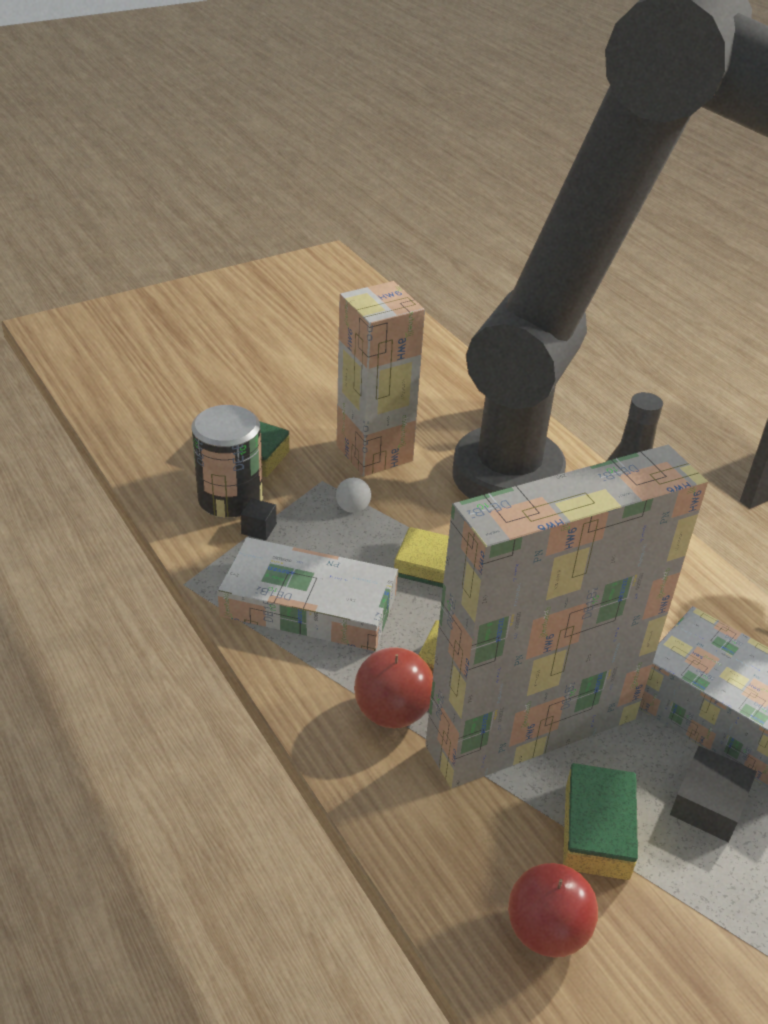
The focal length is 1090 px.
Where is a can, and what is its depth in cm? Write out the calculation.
Pixel: (227, 459)
Endpoints: (224, 405), (231, 517)
Size in pixels = sqrt((231 - 224)**2 + (517 - 405)**2) = 112 px
Actual size ~ 12.6 cm
Depth = focal length * actual size / size in pixels = 1090 * 12.6 / 112 = 122.6 cm
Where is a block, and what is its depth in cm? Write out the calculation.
Pixel: (258, 519)
Endpoints: (240, 514), (276, 523)
Size in pixels = sqrt((276 - 240)**2 + (523 - 514)**2) = 37 px
Actual size ~ 4.2 cm
Depth = focal length * actual size / size in pixels = 1090 * 4.2 / 37 = 123.7 cm
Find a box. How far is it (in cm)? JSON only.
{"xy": [555, 608], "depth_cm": 86.1}
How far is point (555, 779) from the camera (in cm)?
97.8
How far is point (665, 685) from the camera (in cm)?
100.4
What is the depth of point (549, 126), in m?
4.147
